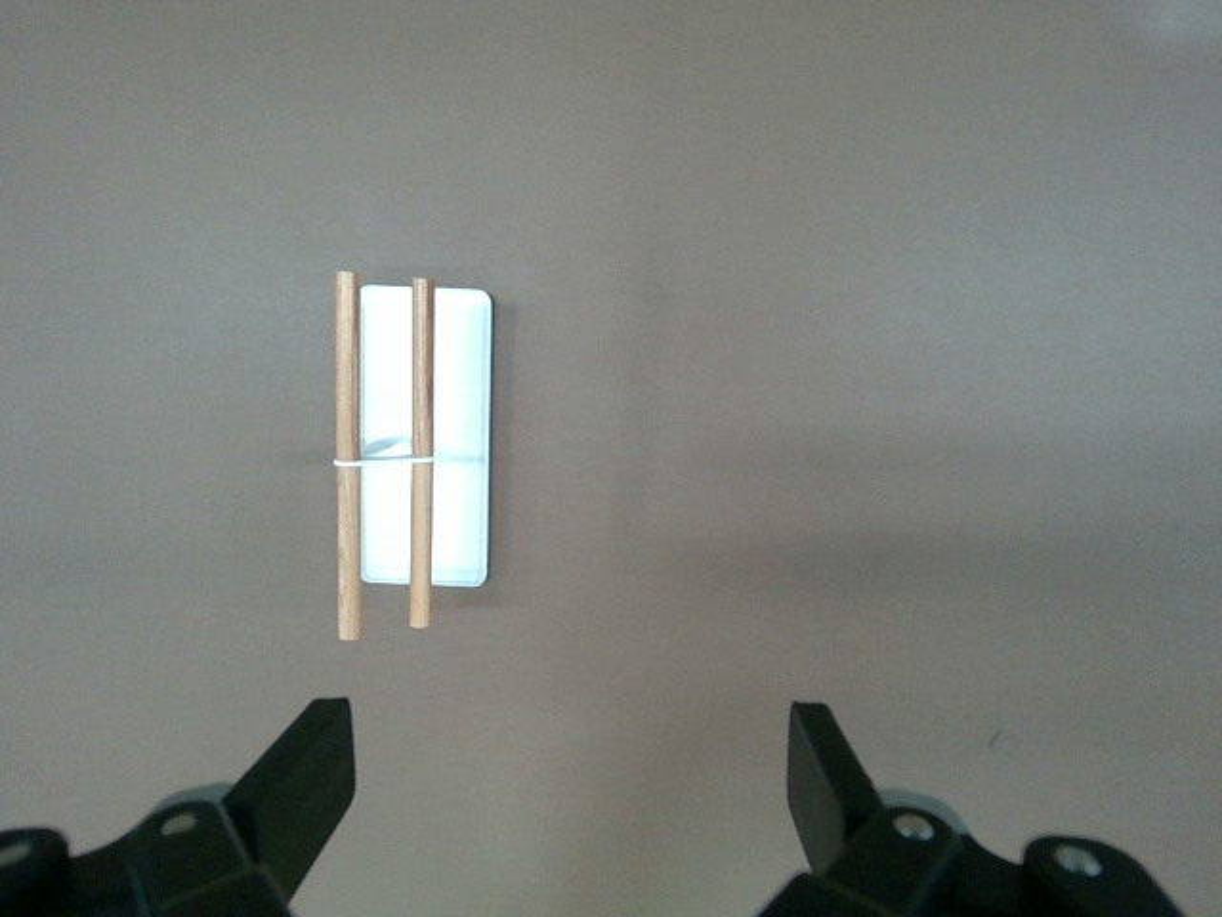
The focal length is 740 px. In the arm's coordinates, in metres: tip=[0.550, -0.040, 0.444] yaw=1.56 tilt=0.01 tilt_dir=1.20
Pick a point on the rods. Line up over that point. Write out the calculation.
Rods: pixel (348, 451)
Spot straight below the gripper: (599, 492)
Error right in the image ≈ -0.159 m
Error up in the image ≈ 0.045 m
Image right, in the arm's axes = (cos(yaw), sin(yaw)) = (cos(1.56), sin(1.56)) = (0.011, 1.000)
Image up, in the arm's axes = (-sin(yaw), cos(yaw)) = (-1.000, 0.011)
Move = error right * image right + error up * image up = -0.159 * (0.011, 1.000) + 0.045 * (-1.000, 0.011) = (-0.047, -0.159) m
New position = tip + move = (0.550, -0.040) + (-0.047, -0.159) = (0.503, -0.199) m
Distance to move = sqrt((-0.047)^2 + (-0.159)^2) = 0.166 m
Lined up before the move (within 0.02 m)? 0.166 >= 0.02, so no
